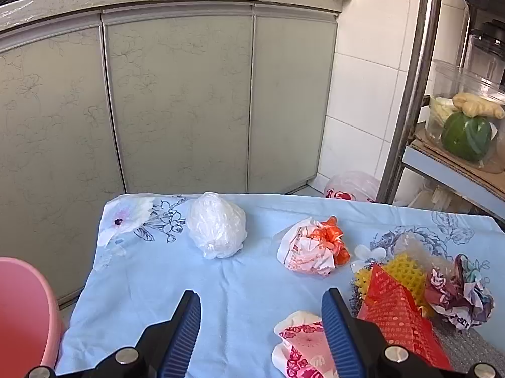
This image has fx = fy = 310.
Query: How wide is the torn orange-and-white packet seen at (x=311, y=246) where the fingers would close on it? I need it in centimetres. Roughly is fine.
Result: I'd estimate 6 centimetres.
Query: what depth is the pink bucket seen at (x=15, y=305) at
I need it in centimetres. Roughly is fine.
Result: Its depth is about 29 centimetres.
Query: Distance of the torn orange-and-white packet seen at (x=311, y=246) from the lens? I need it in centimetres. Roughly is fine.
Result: About 28 centimetres.
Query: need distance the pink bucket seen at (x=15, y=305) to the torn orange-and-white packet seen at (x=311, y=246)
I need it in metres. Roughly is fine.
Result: Roughly 0.37 metres in a straight line.
